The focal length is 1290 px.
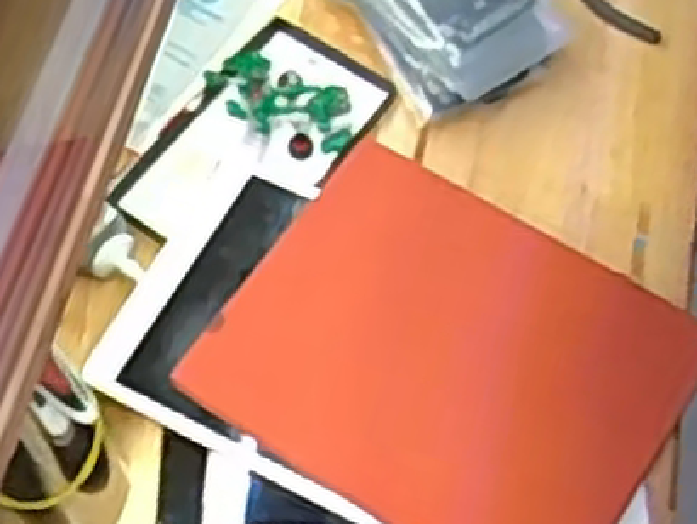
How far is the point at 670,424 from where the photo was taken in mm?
710

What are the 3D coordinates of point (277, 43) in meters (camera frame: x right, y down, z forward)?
(-0.048, -0.148, 0.863)

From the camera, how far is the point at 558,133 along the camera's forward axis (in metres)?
0.819

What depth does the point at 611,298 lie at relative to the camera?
2.404ft

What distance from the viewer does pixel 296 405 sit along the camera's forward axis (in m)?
0.738

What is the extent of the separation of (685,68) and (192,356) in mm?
372

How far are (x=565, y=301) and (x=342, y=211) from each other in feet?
0.456

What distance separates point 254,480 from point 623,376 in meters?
0.212

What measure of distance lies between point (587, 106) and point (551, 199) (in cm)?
7.7

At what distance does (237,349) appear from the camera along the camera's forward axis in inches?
29.02

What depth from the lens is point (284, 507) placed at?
709 millimetres

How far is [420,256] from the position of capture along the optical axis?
0.752m

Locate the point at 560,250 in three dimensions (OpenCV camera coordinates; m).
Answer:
(0.123, -0.007, 0.746)

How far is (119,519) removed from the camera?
0.739 meters

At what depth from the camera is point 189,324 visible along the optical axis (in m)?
0.753

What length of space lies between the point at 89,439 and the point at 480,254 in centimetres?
24.3

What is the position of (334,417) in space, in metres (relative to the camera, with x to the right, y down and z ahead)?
(-0.008, 0.088, 0.739)
